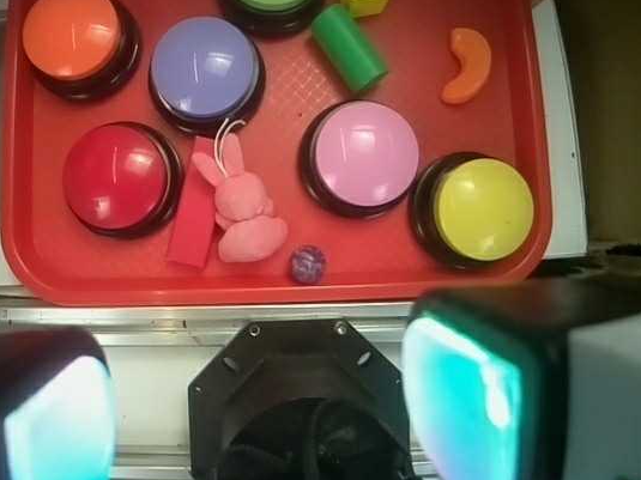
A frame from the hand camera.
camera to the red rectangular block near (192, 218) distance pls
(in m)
0.287 m.

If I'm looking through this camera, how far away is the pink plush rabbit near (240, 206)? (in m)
0.270 m.

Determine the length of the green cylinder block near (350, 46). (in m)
0.063 m.

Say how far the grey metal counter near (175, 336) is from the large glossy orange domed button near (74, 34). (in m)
0.233 m.

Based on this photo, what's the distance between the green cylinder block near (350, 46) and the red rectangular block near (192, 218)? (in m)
0.168 m.

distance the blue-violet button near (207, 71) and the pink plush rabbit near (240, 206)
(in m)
0.097 m.

